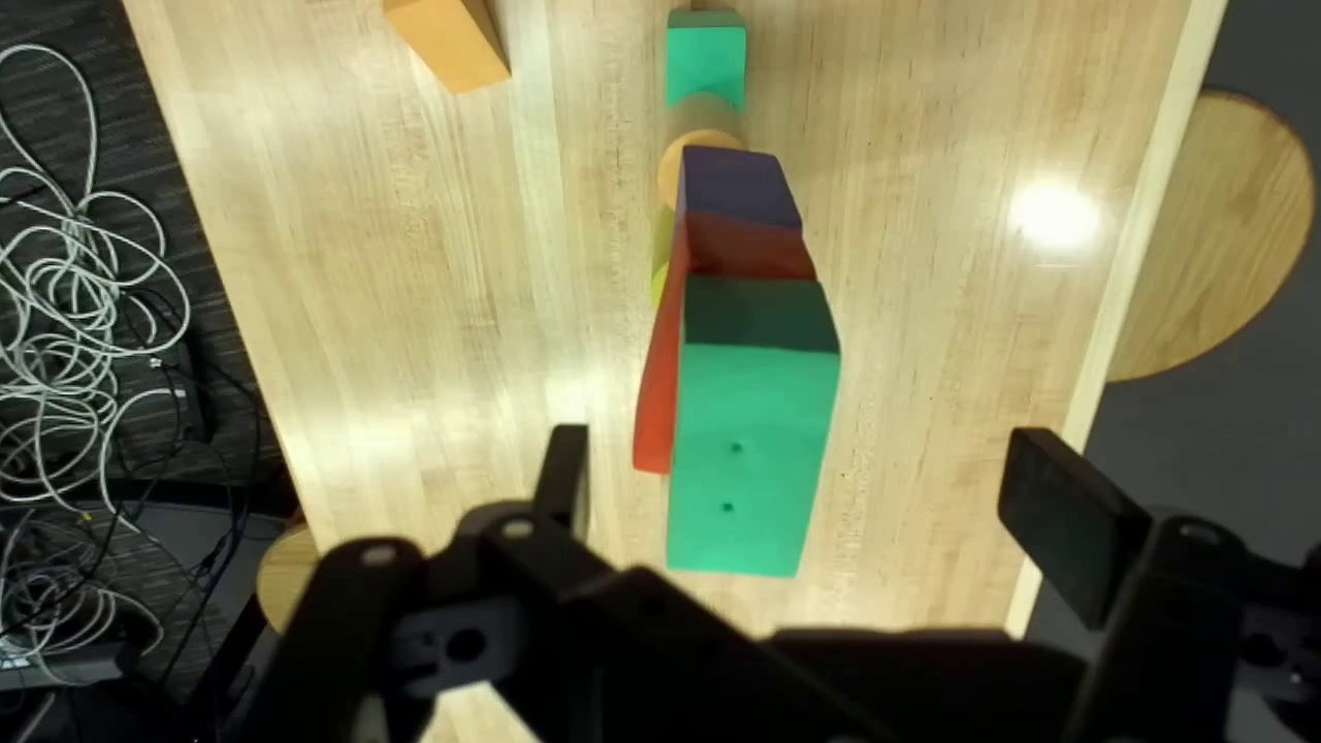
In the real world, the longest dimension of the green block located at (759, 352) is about 8.2 cm.
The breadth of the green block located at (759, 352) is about 3.8 cm.
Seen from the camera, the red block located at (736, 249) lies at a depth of 21.1 cm.
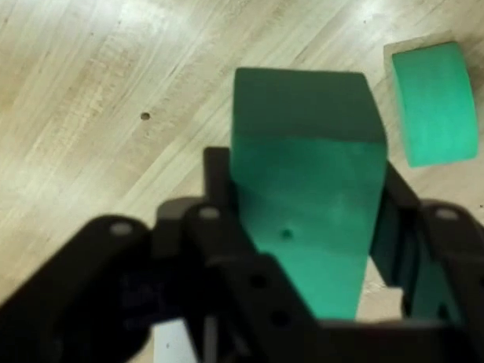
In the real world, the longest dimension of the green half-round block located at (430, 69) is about 7.0 cm.
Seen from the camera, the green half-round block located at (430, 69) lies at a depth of 32.5 cm.
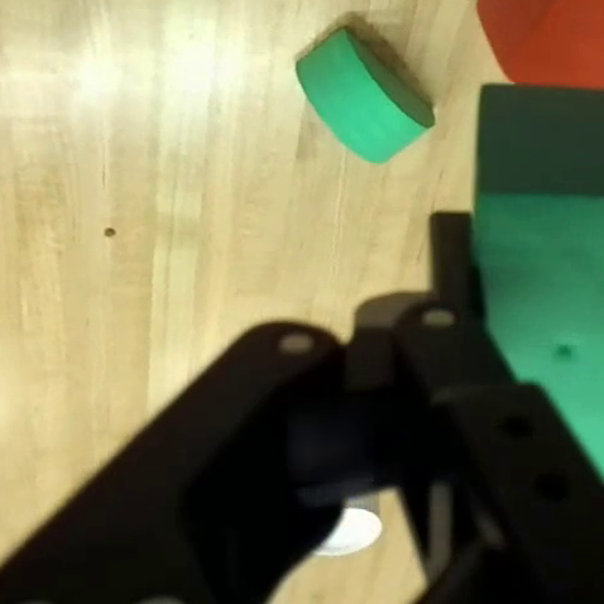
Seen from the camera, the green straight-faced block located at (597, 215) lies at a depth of 14.6 cm.
